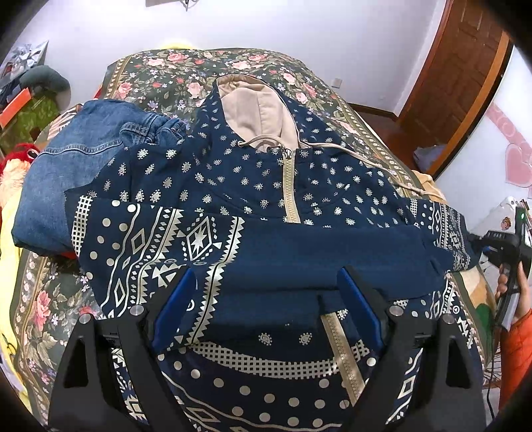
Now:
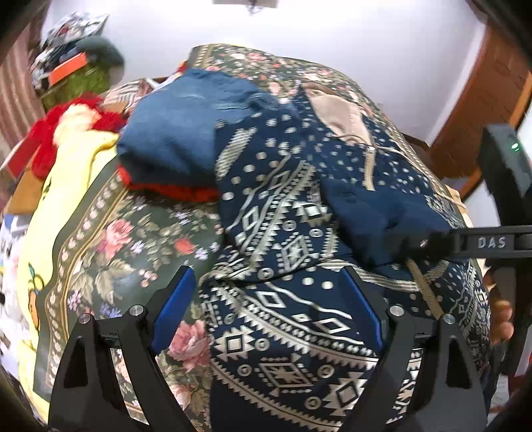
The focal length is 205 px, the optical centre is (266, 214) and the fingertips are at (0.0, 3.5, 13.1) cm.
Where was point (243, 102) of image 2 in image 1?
[118, 136]
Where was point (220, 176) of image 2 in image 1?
[77, 256]
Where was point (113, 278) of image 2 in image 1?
[46, 348]
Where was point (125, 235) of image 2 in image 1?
[46, 307]
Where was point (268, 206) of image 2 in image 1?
[129, 278]
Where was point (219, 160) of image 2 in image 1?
[73, 238]
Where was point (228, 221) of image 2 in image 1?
[101, 298]
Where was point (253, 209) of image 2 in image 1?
[118, 282]
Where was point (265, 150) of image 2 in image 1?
[109, 214]
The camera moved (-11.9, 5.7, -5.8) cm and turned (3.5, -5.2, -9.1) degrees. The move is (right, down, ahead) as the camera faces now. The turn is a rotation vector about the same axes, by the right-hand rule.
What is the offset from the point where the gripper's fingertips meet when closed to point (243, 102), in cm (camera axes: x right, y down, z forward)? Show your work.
Same point in image 1: (118, 136)
Lens distortion: too large to triangulate
Depth by eye ≈ 27.8 cm
Right of the camera ≈ -3.6 cm
Down from the camera ≈ -17.1 cm
From the fingertips = (right, down, depth) − fingertips = (-3.6, -17.1, 27.8) − (0.0, 3.5, 13.1) = (-3.6, -20.6, 14.7) cm
Between the fingers? no
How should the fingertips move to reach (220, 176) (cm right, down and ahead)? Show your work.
Same point in image 1: (77, 256)
Lens distortion: too large to triangulate
Depth by eye ≈ 19.6 cm
Right of the camera ≈ -4.6 cm
Down from the camera ≈ -3.7 cm
From the fingertips = (right, down, depth) − fingertips = (-4.6, -3.7, 19.6) − (0.0, 3.5, 13.1) = (-4.6, -7.2, 6.5) cm
Between the fingers? no
